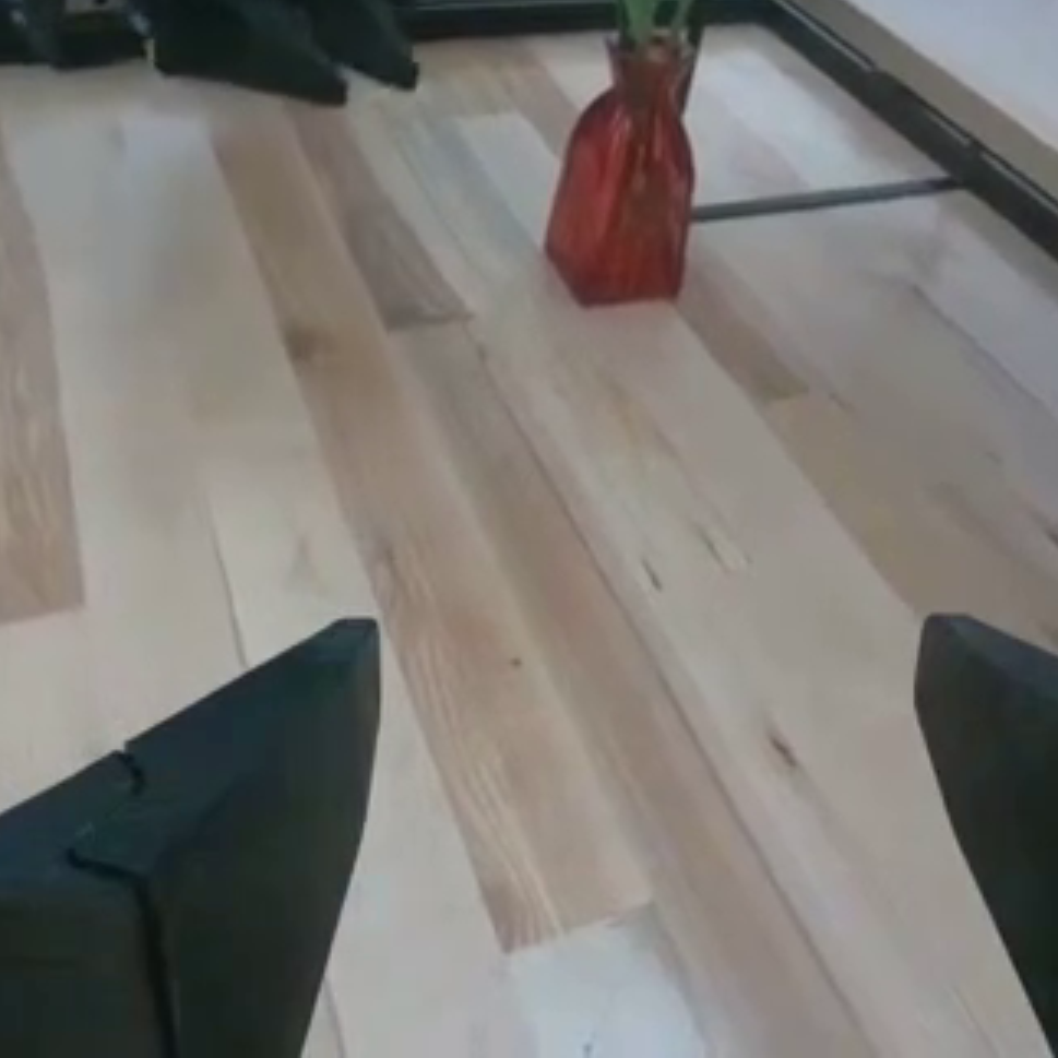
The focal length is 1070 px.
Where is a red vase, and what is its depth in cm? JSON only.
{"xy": [623, 194], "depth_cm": 45.7}
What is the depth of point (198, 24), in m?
0.406
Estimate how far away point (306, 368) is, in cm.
43.0
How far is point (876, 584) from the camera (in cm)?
37.9
